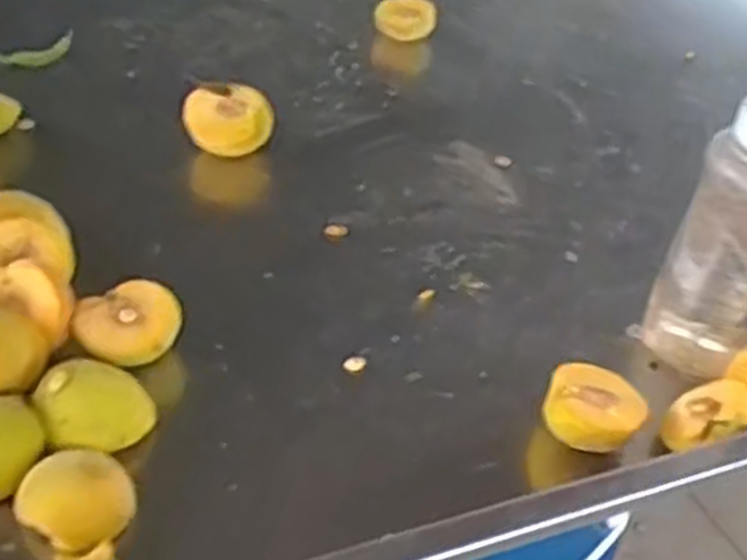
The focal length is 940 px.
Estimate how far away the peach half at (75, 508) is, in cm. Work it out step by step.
Edge pixels: (13, 502), (137, 502)
Physical span ≈ 7.0 cm
Span in pixels = 137 − 13 = 124 px
Depth = focal length × physical span ÷ span in pixels = 940 × 7.0 ÷ 124 = 53.1 cm
